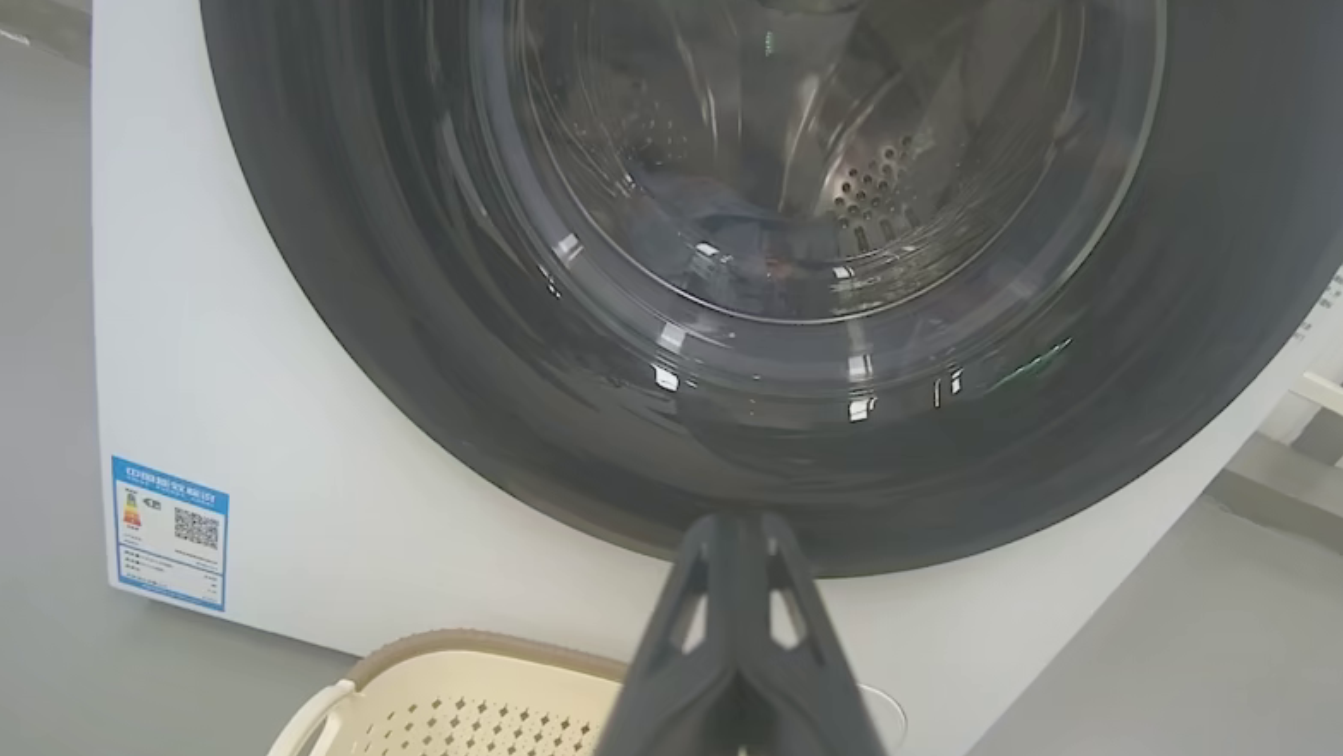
(1) Would a finger opening of 13 cm be wide enough for the blue label sticker? Return a boolean.
Solution: True
(2) Which way must the blue label sticker move to be centred horizontally in the photo, right or left?
Solution: Right
